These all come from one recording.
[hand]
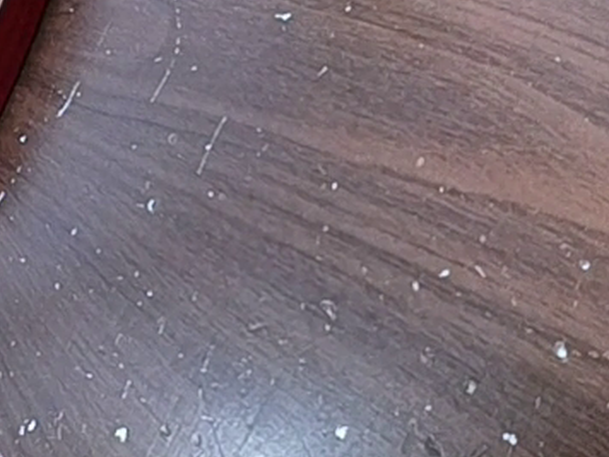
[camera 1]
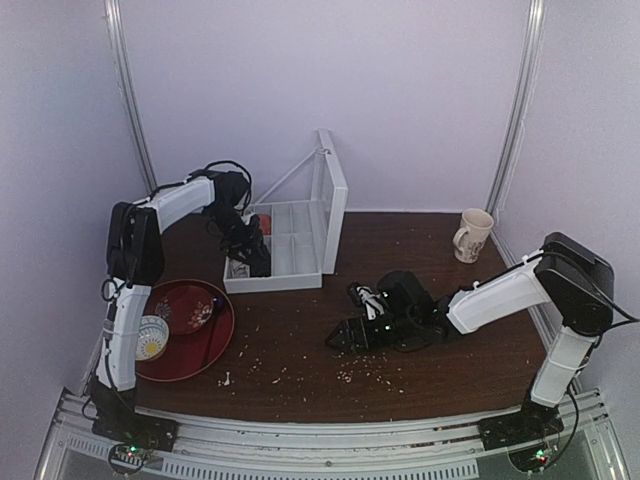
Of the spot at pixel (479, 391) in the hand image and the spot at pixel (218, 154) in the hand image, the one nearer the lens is the spot at pixel (479, 391) in the hand image.
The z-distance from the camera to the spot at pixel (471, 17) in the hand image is 13.1 cm.
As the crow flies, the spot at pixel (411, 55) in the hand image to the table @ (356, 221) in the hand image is 4.4 cm.
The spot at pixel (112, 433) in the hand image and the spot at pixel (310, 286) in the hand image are 7.8 cm apart.
